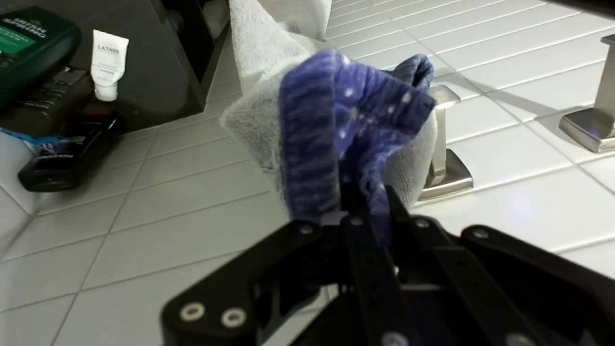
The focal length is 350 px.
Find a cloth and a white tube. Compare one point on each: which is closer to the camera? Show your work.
Cloth: pixel (309, 135), depth ≈ 13.7 cm
White tube: pixel (109, 64), depth ≈ 52.2 cm
Depths: 13.7 < 52.2
Closer: cloth
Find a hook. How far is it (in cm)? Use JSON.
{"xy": [444, 163], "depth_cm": 29.8}
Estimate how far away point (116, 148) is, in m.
0.567
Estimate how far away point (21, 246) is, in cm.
41.1
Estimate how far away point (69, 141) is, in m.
0.488
